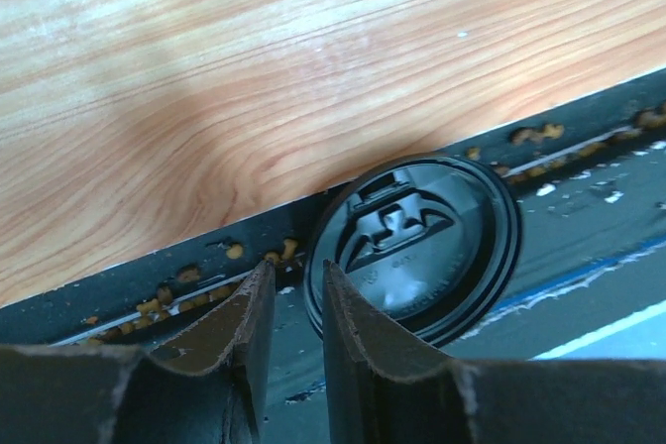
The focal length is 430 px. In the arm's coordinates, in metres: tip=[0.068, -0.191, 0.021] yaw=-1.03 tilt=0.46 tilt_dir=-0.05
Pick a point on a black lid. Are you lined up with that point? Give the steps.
Black lid: at (421, 224)
Spot straight below the gripper: (275, 222)
Error right in the image ≈ 0.053 m
Error up in the image ≈ 0.005 m
Image right, in the arm's axes = (cos(yaw), sin(yaw)) = (cos(-1.03), sin(-1.03)) = (0.515, -0.857)
Image up, in the arm's axes = (-sin(yaw), cos(yaw)) = (0.857, 0.515)
Move = error right · image right + error up · image up = 0.053 · (0.515, -0.857) + 0.005 · (0.857, 0.515) = (0.032, -0.043) m
Target = tip + move = (0.068, -0.191) + (0.032, -0.043) = (0.100, -0.234) m
Distance to move = √(0.032² + (-0.043)²) = 0.054 m
Lined up (within 0.02 m)? 0.054 ≥ 0.02, so no
